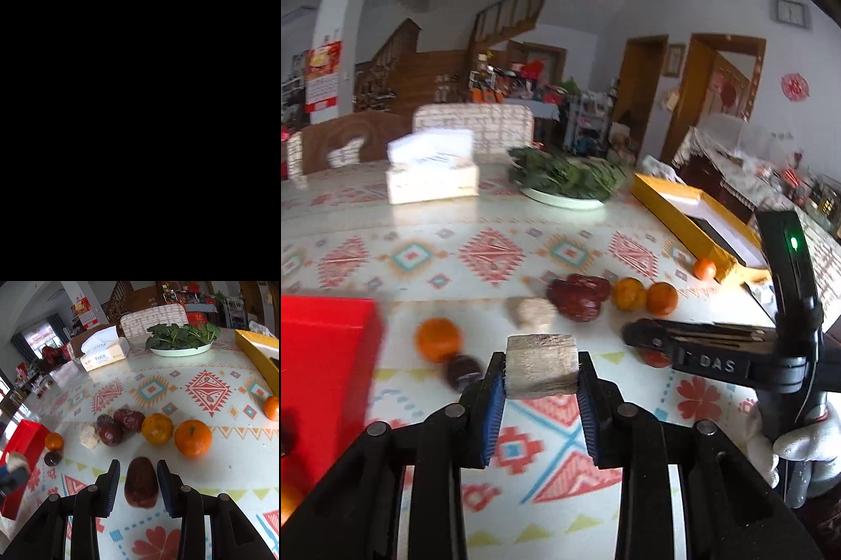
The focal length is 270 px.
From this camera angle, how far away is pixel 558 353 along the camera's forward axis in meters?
0.11

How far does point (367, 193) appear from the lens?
1.185ft

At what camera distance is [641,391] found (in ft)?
0.63

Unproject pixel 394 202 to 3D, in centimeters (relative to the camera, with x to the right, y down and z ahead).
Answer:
(-24.6, -12.0, 32.9)

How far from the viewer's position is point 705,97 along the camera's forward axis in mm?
2060

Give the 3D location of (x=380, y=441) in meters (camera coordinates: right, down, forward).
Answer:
(-0.052, 0.047, 0.053)

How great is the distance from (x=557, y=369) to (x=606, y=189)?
0.37 m

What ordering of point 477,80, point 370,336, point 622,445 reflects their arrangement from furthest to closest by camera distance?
point 477,80, point 370,336, point 622,445

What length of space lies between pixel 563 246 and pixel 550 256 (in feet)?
0.10

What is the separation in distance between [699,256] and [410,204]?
45.4cm

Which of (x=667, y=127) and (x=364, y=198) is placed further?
(x=667, y=127)

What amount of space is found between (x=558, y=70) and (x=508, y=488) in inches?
204.73

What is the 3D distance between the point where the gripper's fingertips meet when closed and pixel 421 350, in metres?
0.09

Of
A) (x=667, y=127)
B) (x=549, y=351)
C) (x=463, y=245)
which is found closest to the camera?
(x=549, y=351)

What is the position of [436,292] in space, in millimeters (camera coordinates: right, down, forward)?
(-117, 11, 229)

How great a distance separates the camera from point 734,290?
13.55 inches

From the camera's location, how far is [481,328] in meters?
0.21

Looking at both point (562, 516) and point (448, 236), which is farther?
point (448, 236)

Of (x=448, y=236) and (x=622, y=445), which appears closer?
(x=622, y=445)

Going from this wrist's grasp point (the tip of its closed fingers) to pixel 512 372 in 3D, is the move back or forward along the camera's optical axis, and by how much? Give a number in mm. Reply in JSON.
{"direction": "back", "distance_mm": 24}

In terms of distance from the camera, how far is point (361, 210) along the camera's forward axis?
0.32 m

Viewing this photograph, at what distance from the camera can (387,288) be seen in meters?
0.22

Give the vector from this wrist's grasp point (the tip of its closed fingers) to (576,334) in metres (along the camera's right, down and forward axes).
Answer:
(0.024, 0.007, 0.097)

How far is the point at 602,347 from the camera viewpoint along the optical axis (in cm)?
22.0

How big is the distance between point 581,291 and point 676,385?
0.12 meters

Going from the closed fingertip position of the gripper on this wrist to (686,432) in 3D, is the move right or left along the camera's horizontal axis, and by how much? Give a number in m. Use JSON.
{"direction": "right", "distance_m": 0.052}

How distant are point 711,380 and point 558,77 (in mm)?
5092
